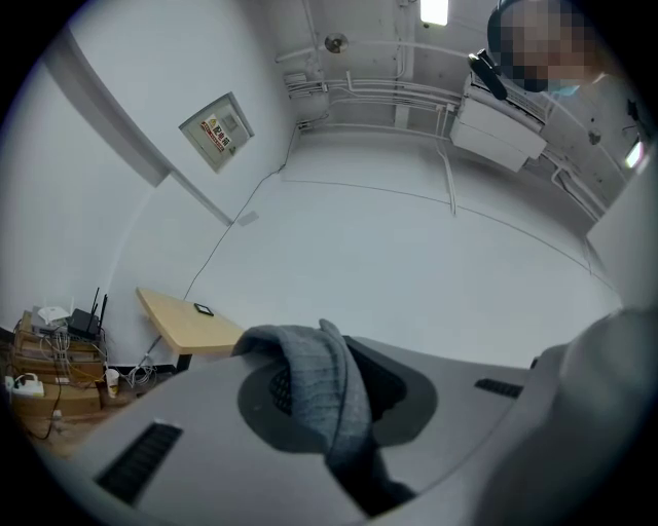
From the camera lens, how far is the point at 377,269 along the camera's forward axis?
928 millimetres

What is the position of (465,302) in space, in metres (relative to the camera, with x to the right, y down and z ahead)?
(0.838, 0.243, 0.763)

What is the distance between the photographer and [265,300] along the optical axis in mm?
963

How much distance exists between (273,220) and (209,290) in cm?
77.3

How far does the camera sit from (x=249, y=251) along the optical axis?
111.6 cm

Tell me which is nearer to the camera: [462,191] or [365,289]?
[365,289]

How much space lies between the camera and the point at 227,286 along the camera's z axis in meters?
1.037

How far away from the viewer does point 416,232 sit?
968 millimetres

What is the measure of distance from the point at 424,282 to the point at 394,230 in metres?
0.391

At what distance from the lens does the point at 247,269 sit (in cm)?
106.2

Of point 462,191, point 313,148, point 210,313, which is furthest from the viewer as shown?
point 313,148

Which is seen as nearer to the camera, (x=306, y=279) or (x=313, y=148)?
(x=306, y=279)

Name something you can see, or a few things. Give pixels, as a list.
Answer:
- clothing (321, 385)

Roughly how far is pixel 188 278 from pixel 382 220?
1.470 metres

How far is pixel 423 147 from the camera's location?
4.076ft

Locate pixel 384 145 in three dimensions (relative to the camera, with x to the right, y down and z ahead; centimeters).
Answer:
(55.6, -121.4, 131.4)

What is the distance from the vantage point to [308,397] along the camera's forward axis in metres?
0.066

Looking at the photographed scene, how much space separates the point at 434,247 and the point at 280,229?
1112 mm
